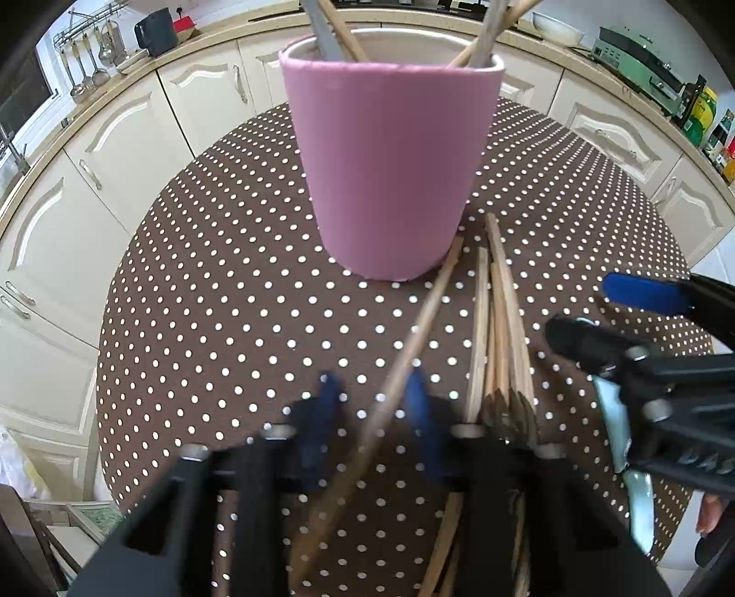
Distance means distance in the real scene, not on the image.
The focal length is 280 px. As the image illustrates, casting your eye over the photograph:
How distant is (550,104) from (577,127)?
8.8 cm

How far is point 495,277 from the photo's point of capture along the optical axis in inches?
5.48

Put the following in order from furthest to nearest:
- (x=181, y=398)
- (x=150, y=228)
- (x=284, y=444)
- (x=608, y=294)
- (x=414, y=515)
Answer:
(x=150, y=228)
(x=608, y=294)
(x=181, y=398)
(x=414, y=515)
(x=284, y=444)

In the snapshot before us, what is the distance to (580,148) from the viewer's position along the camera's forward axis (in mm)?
217

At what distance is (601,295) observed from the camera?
0.14m

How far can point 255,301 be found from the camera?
0.451ft

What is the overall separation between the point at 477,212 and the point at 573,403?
0.413ft

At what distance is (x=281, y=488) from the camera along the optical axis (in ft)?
0.20

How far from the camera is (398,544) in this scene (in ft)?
0.29

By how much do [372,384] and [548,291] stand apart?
4.40 inches

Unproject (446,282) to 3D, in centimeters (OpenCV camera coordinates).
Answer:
(4.0, -1.2, 14.1)

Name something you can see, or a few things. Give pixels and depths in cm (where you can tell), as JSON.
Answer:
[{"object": "green appliance", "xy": [634, 55]}, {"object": "pale blue knife", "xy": [616, 413]}, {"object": "dotted brown tablecloth", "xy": [230, 299], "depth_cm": 13.8}, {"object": "pink cup", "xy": [391, 161]}]

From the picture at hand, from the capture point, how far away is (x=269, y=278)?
0.470 feet

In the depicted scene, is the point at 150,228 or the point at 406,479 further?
the point at 150,228

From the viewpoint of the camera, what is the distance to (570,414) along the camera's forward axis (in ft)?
0.36

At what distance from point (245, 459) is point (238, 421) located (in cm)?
5.7

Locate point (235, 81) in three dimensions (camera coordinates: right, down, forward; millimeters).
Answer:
(-380, -642, 546)

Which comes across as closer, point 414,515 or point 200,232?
point 414,515
